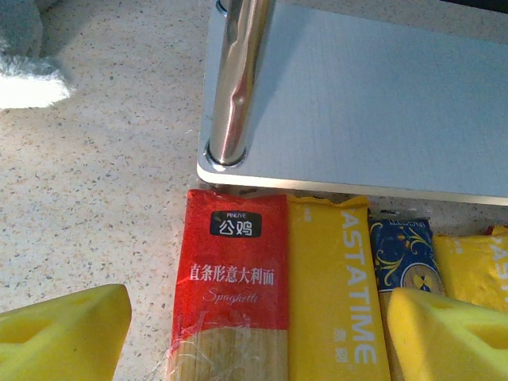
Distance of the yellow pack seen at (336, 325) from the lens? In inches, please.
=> 8.8 inches
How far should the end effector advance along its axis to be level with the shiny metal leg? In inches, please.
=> 3.3 inches
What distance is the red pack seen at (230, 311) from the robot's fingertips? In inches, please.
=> 5.3 inches
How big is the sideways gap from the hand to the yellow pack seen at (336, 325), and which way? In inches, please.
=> 2.2 inches to the right
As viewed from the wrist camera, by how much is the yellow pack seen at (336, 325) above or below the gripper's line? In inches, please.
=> 4.6 inches down
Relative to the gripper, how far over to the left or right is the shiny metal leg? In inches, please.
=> 0.2 inches to the left
